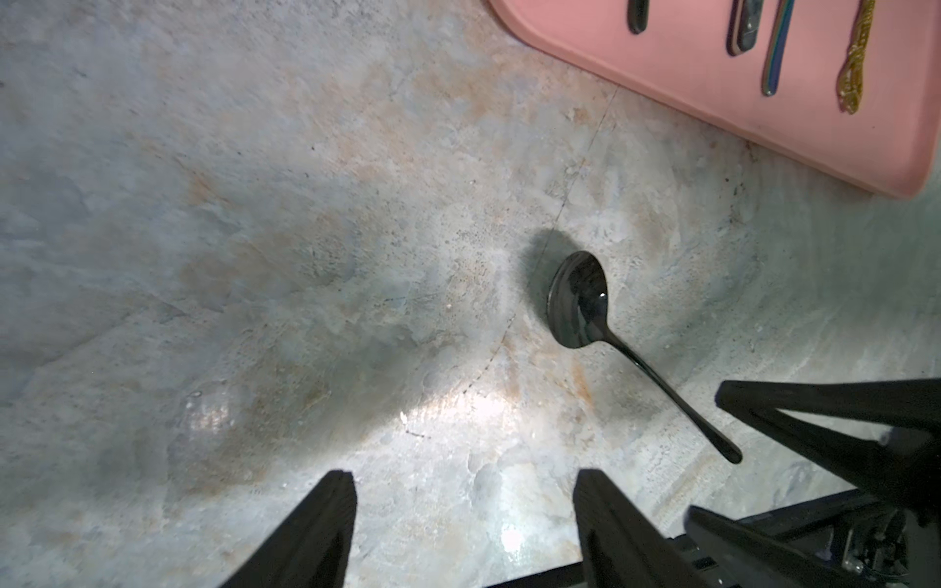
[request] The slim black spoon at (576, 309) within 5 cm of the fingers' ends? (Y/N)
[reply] N
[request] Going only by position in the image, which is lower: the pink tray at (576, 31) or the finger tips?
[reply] the finger tips
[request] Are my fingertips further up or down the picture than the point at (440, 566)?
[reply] up
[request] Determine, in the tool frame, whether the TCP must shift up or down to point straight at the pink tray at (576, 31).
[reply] up
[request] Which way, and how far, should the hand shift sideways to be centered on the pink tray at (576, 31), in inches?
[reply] 1.9 right
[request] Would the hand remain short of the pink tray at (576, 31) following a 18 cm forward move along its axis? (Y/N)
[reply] N
